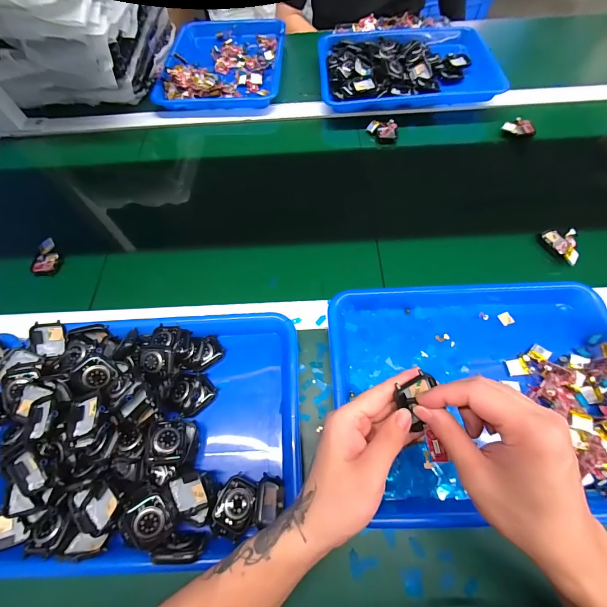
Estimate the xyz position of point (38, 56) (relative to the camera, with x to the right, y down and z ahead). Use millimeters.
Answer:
(-443, -412, 525)

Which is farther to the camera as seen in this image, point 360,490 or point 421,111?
point 421,111

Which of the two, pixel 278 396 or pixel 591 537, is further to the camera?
pixel 278 396

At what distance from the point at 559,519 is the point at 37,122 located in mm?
922

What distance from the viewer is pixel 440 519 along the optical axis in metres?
0.31

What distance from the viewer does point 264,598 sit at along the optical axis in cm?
22.9

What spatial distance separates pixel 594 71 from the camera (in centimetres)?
87.3

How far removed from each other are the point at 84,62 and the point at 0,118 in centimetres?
20.2

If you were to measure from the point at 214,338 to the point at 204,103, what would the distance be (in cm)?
48.9

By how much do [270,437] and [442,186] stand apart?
0.87 metres

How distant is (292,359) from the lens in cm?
36.4

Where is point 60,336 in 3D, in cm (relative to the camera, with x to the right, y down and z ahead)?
(-30.1, 4.1, 39.0)

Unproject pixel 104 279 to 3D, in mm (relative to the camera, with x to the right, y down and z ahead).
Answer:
(-294, -36, 465)

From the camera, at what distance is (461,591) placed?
0.947ft

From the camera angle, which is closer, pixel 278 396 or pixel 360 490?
pixel 360 490

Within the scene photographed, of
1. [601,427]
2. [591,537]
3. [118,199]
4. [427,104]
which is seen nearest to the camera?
[591,537]

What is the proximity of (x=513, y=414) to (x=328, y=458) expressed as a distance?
0.12m

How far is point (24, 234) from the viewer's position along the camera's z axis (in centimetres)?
65.8

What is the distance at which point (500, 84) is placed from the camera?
0.55 meters

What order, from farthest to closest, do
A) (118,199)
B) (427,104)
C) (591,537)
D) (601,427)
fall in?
(118,199), (427,104), (601,427), (591,537)

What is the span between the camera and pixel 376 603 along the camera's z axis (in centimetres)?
28.8

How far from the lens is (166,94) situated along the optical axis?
60.7 centimetres

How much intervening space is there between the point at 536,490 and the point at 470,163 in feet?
2.92
